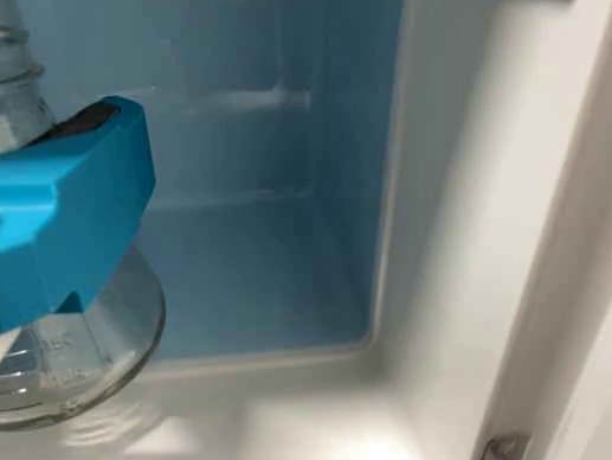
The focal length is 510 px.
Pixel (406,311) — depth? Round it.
18 cm
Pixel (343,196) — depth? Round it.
25 cm
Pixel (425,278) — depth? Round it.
16 cm
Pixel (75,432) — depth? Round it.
19 cm
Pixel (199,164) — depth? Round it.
30 cm
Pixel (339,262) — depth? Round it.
26 cm
